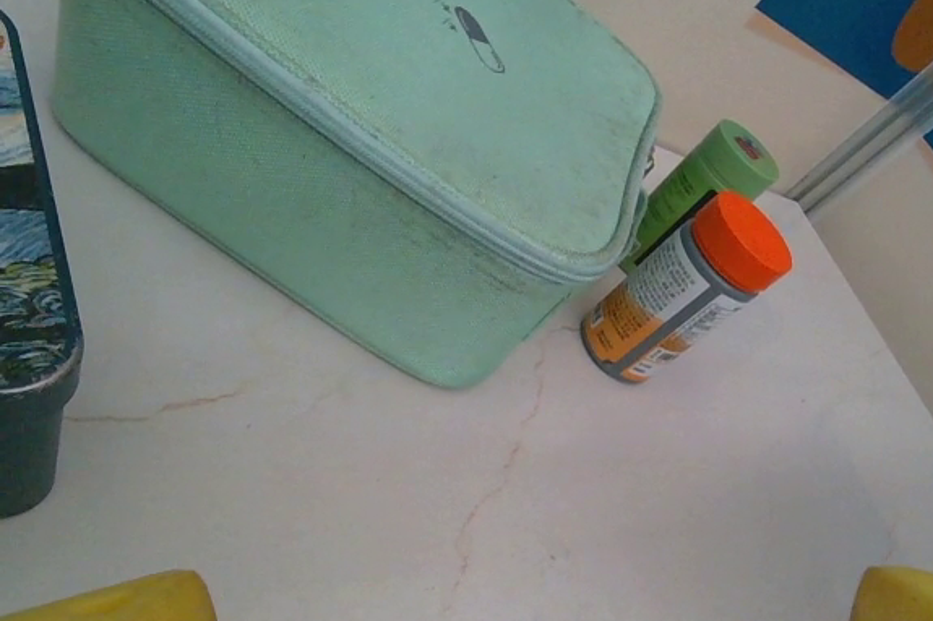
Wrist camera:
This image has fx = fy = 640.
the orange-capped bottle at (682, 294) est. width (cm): 5
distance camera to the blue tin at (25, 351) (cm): 13
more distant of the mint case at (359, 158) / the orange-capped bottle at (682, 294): orange-capped bottle
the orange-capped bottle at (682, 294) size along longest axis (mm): 115
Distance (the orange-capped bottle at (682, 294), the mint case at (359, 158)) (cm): 17
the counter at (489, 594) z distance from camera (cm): 25
